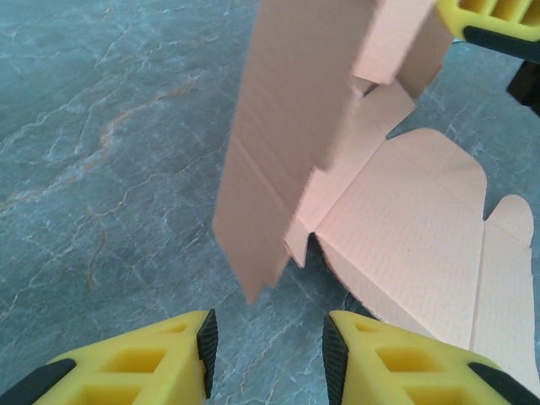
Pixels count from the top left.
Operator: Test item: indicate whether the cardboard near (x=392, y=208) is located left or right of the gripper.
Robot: Right, no doubt.
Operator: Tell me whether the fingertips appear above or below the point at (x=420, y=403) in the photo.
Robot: The fingertips appear above the point at (x=420, y=403) in the photo.
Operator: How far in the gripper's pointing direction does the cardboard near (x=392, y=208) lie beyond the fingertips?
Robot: 0.143 m in the pointing direction.
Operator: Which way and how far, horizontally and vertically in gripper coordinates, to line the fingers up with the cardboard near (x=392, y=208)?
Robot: Shift 0.087 m to the right and 0.035 m down.
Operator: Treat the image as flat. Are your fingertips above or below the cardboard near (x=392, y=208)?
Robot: The fingertips appear below the cardboard near (x=392, y=208) in the image.
